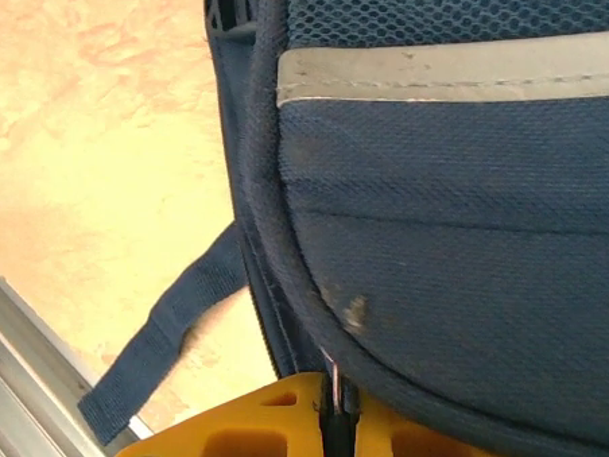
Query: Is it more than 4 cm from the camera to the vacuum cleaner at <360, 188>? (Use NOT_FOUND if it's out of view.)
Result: NOT_FOUND
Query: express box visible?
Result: no
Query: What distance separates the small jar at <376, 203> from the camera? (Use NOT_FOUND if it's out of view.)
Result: NOT_FOUND
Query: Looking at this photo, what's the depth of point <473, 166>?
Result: From the lens, point <473, 166> is about 7 cm away.
